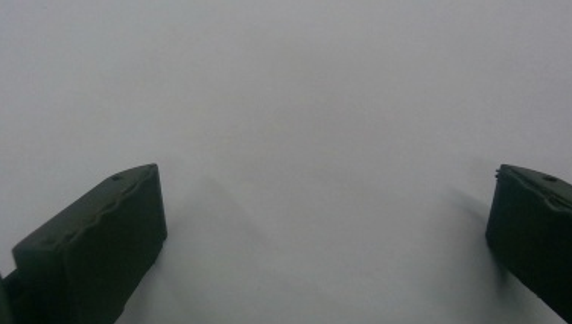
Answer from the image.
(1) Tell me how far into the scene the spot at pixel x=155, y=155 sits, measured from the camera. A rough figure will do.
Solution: 4 inches
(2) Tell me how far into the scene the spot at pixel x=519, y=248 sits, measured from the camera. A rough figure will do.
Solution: 3 inches
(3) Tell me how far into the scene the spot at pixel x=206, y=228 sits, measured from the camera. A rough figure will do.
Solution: 4 inches
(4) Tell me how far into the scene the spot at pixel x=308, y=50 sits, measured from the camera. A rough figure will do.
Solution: 5 inches
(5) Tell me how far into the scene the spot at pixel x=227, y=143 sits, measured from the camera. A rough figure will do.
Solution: 4 inches
